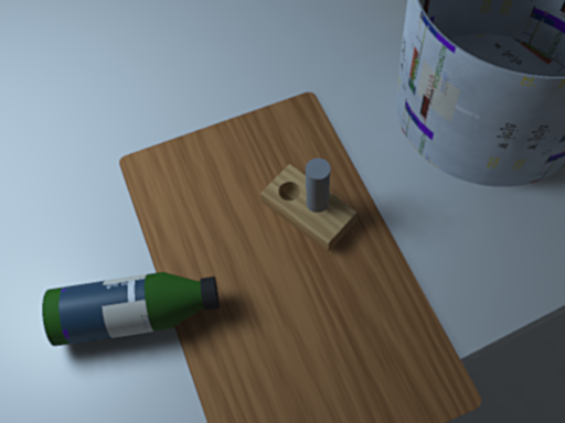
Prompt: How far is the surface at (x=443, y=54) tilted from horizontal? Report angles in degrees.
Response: 90

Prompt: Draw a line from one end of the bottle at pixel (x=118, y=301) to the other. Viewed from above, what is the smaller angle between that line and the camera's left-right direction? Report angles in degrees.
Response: 8

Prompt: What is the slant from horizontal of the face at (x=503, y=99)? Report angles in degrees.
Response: 89

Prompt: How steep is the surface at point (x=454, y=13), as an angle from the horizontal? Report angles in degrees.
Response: 87

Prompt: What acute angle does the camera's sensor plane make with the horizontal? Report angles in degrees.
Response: 28

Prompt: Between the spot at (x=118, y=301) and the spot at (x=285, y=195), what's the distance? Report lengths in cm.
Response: 20.0

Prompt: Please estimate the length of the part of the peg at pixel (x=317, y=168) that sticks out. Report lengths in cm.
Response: 6.4

